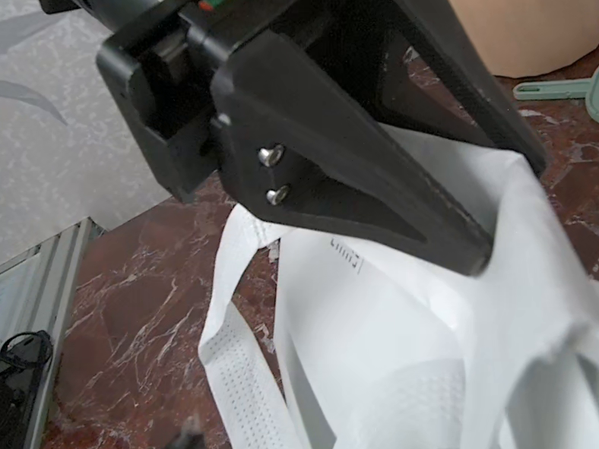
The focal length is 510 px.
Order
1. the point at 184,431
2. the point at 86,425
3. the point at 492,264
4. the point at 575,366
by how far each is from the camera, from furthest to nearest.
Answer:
1. the point at 86,425
2. the point at 184,431
3. the point at 492,264
4. the point at 575,366

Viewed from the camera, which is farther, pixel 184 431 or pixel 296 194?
pixel 184 431

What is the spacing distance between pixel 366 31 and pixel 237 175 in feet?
0.198

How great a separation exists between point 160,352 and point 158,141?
0.391 meters

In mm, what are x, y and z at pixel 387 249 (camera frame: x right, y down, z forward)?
(29, 7, 164)

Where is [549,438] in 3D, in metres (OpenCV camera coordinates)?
(0.040, 0.032, 0.081)

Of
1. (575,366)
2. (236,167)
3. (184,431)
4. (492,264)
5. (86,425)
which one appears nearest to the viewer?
(575,366)

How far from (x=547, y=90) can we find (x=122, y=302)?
0.495m

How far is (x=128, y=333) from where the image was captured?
0.548m

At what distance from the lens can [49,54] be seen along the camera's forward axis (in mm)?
670

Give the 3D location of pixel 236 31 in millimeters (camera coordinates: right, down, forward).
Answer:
(-15, -46, 129)

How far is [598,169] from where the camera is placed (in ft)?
1.307

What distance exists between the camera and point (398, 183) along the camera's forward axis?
12.4 cm

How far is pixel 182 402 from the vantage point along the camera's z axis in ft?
1.474

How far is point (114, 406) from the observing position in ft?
1.590

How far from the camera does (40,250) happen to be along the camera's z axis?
0.776m

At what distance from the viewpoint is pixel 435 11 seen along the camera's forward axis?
0.465 feet

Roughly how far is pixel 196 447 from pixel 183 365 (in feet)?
1.289

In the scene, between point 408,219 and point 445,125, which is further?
point 445,125

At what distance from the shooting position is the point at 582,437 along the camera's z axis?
0.074 meters

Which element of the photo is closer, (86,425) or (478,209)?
(478,209)

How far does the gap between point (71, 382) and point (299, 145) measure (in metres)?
0.480

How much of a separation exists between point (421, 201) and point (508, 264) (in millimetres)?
26
